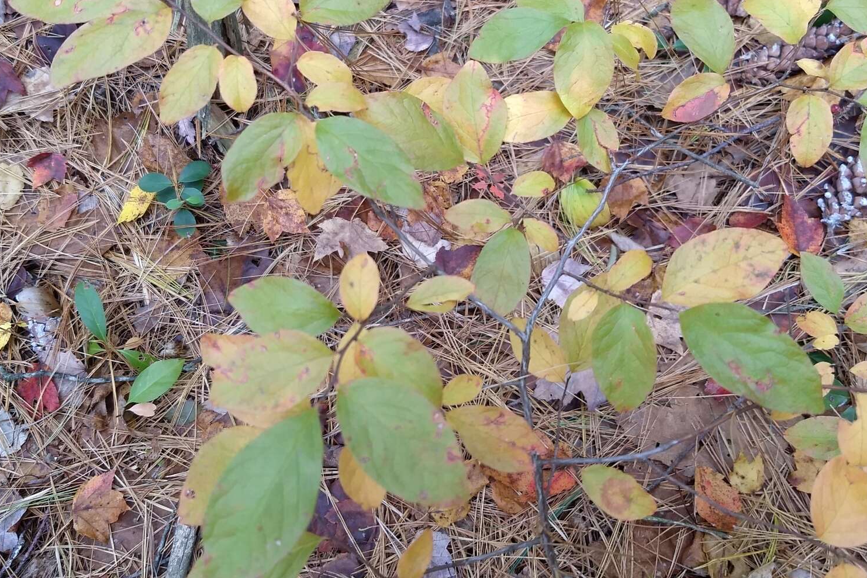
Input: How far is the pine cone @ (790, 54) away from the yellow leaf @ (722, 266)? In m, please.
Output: The distance is about 0.382 meters.
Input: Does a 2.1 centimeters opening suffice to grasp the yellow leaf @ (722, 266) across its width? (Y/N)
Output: N
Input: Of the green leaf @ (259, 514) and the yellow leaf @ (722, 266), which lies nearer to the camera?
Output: The green leaf is in front.
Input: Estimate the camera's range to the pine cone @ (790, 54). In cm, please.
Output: 75.0 centimeters.
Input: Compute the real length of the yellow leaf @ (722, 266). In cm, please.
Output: Somewhere around 7.2 centimeters.
